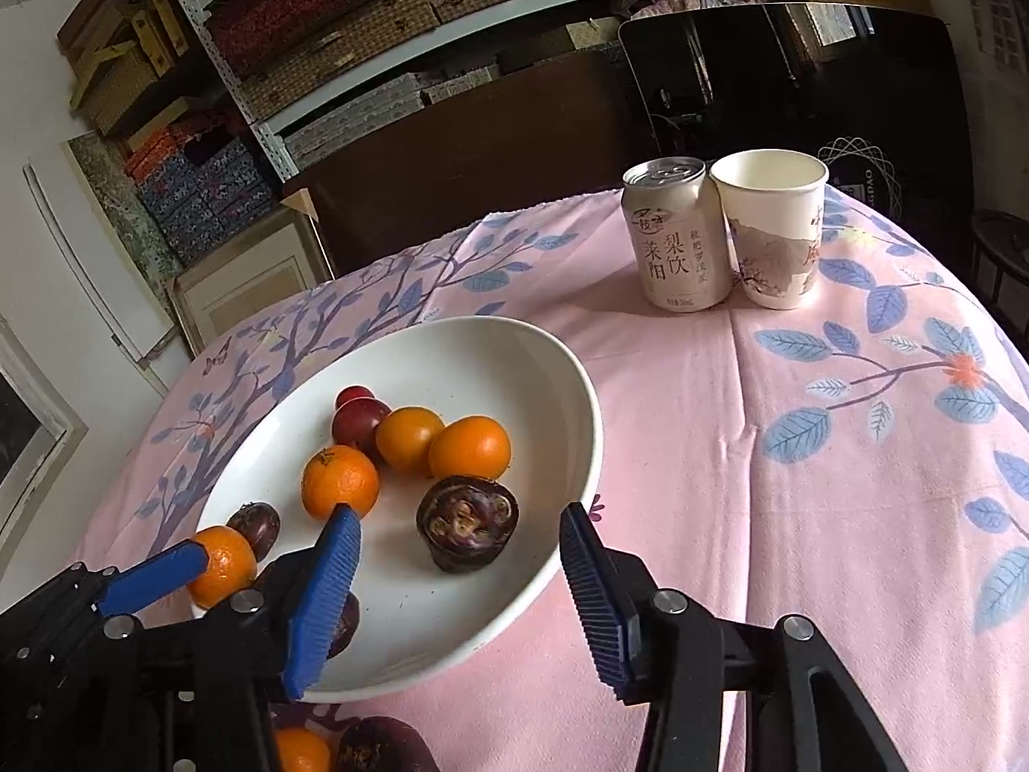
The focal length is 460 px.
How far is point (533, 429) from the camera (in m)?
0.24
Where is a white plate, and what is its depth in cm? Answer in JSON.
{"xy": [422, 620], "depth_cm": 18.5}
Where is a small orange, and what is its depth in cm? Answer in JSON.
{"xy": [340, 476], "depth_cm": 23.1}
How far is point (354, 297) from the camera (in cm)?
50.0
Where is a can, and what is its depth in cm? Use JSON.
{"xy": [671, 204], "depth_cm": 22.4}
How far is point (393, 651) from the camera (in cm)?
17.7
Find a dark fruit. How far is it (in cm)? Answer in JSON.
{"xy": [385, 771], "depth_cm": 12.6}
